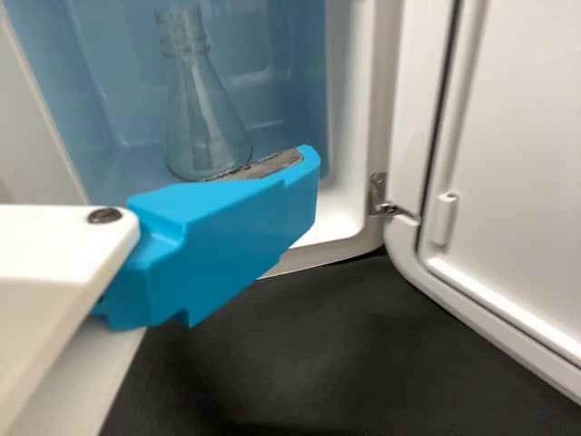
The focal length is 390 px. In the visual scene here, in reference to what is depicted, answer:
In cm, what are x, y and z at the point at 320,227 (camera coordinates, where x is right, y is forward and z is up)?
(2.6, 30.3, -0.7)

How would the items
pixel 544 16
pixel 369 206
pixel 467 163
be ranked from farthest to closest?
pixel 369 206
pixel 467 163
pixel 544 16

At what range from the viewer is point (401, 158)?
239mm

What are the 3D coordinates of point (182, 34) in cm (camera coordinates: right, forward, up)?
(-9.7, 36.9, 17.0)

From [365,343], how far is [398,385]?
3.1 cm

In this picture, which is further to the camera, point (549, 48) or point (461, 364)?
point (461, 364)

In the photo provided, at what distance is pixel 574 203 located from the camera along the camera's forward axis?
0.583ft

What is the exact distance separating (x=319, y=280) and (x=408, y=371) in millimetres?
88

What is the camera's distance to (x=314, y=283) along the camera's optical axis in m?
0.292

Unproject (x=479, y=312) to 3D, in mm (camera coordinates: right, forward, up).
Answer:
(118, 244, -57)

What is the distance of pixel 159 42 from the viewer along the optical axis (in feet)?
1.224

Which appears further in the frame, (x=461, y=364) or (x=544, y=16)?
(x=461, y=364)

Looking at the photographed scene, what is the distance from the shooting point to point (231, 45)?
0.385 metres

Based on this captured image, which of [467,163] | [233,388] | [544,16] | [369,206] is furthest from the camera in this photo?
[369,206]

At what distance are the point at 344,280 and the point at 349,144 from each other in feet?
0.322

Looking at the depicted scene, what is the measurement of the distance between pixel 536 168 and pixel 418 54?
0.079m

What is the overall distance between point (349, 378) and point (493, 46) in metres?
0.188

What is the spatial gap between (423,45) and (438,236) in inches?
4.29

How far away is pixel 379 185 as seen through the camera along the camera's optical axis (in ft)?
0.864

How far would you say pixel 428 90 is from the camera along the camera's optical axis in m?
0.205

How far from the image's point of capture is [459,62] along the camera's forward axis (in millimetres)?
188

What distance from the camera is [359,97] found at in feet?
0.775
